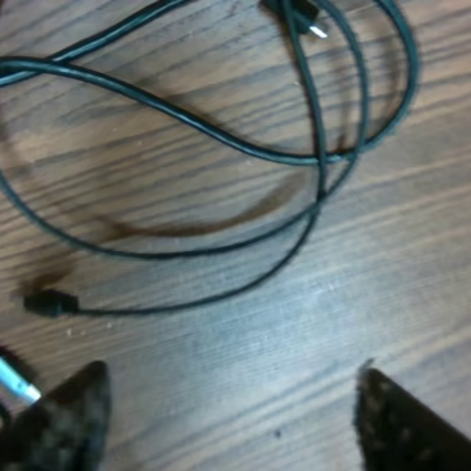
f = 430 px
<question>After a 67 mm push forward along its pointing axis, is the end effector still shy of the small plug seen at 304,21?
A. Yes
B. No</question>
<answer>A</answer>
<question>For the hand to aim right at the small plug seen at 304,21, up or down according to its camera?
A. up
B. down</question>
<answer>A</answer>
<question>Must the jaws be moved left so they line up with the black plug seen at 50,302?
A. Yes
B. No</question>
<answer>A</answer>
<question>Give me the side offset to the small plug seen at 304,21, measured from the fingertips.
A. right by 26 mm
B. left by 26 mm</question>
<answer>A</answer>
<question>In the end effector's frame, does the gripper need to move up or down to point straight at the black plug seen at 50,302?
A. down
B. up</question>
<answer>A</answer>
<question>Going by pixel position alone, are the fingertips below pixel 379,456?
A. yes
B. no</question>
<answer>B</answer>
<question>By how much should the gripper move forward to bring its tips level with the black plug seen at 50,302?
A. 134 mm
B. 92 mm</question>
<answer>B</answer>
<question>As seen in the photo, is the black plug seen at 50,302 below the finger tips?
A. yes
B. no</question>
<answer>B</answer>
